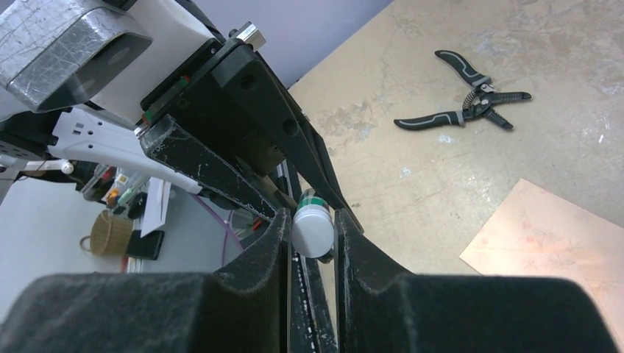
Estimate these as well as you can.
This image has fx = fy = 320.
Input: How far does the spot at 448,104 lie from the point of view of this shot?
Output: 44.8 centimeters
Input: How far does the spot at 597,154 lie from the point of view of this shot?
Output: 32.2 centimeters
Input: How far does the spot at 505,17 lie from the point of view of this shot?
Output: 44.0 centimeters
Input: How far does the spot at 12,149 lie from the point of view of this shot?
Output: 38.5 centimeters
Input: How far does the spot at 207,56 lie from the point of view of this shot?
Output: 15.2 centimeters
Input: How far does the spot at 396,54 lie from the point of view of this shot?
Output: 54.5 centimeters
